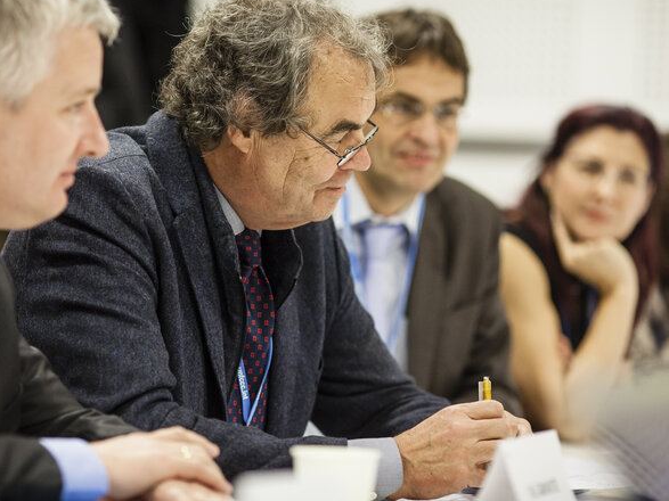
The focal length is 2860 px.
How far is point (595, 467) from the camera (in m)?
2.454
